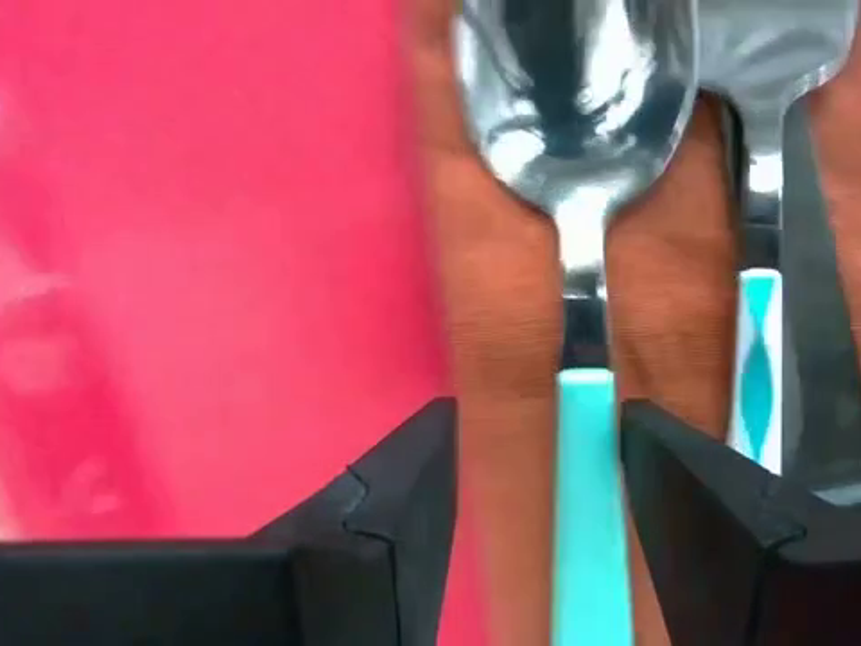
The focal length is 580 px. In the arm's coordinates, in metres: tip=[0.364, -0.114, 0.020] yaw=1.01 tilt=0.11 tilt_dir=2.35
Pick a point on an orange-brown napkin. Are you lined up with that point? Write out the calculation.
Orange-brown napkin: at (501, 307)
Where the gripper would land: (547, 424)
Error right in the image ≈ -0.008 m
Error up in the image ≈ 0.021 m
Image right, in the arm's axes = (cos(yaw), sin(yaw)) = (cos(1.01), sin(1.01)) = (0.532, 0.847)
Image up, in the arm's axes = (-sin(yaw), cos(yaw)) = (-0.847, 0.532)
Move = error right · image right + error up · image up = -0.008 · (0.532, 0.847) + 0.021 · (-0.847, 0.532) = (-0.022, 0.004) m
Goal = tip + move = (0.364, -0.114) + (-0.022, 0.004) = (0.342, -0.110) m
Length of the move = √((-0.022)² + 0.004²) = 0.022 m
Lined up (within 0.02 m)? 0.022 ≥ 0.02, so no
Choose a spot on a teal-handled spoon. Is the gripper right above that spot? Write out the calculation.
Teal-handled spoon: at (580, 108)
Where the gripper would land: (547, 424)
Error right in the image ≈ 0.005 m
Error up in the image ≈ 0.058 m
Image right, in the arm's axes = (cos(yaw), sin(yaw)) = (cos(1.01), sin(1.01)) = (0.532, 0.847)
Image up, in the arm's axes = (-sin(yaw), cos(yaw)) = (-0.847, 0.532)
Move = error right · image right + error up · image up = 0.005 · (0.532, 0.847) + 0.058 · (-0.847, 0.532) = (-0.046, 0.035) m
Goal = tip + move = (0.364, -0.114) + (-0.046, 0.035) = (0.318, -0.079) m
Length of the move = √((-0.046)² + 0.035²) = 0.058 m
Lined up (within 0.02 m)? 0.058 ≥ 0.02, so no
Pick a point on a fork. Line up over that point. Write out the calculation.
Fork: at (784, 43)
Where the gripper would land: (547, 424)
Error right in the image ≈ 0.040 m
Error up in the image ≈ 0.068 m
Image right, in the arm's axes = (cos(yaw), sin(yaw)) = (cos(1.01), sin(1.01)) = (0.532, 0.847)
Image up, in the arm's axes = (-sin(yaw), cos(yaw)) = (-0.847, 0.532)
Move = error right · image right + error up · image up = 0.040 · (0.532, 0.847) + 0.068 · (-0.847, 0.532) = (-0.036, 0.070) m
Goal = tip + move = (0.364, -0.114) + (-0.036, 0.070) = (0.328, -0.044) m
Length of the move = √((-0.036)² + 0.070²) = 0.079 m
Lined up before moving (within 0.02 m)? 0.079 ≥ 0.02, so no
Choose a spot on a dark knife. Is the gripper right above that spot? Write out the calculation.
Dark knife: at (822, 359)
Where the gripper would land: (547, 424)
Error right in the image ≈ 0.051 m
Error up in the image ≈ 0.012 m
Image right, in the arm's axes = (cos(yaw), sin(yaw)) = (cos(1.01), sin(1.01)) = (0.532, 0.847)
Image up, in the arm's axes = (-sin(yaw), cos(yaw)) = (-0.847, 0.532)
Move = error right · image right + error up · image up = 0.051 · (0.532, 0.847) + 0.012 · (-0.847, 0.532) = (0.017, 0.050) m
Goal = tip + move = (0.364, -0.114) + (0.017, 0.050) = (0.381, -0.064) m
Length of the move = √(0.017² + 0.050²) = 0.053 m
Lined up (within 0.02 m)? 0.053 ≥ 0.02, so no
